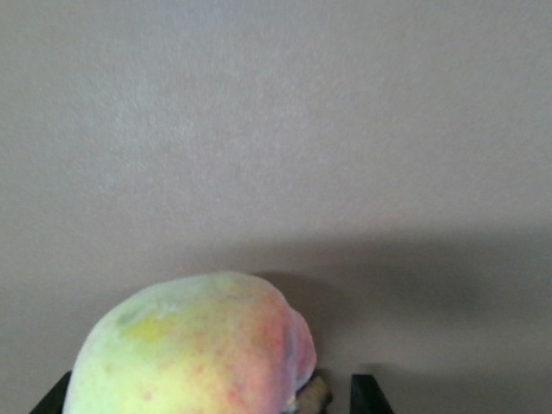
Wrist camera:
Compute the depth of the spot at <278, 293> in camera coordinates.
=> It's roughly 13.0 cm from the lens.
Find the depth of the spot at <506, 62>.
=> The depth is 15.7 cm.
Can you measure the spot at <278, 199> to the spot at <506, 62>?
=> roughly 8.9 cm
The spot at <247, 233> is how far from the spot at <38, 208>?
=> 8.3 cm or so.
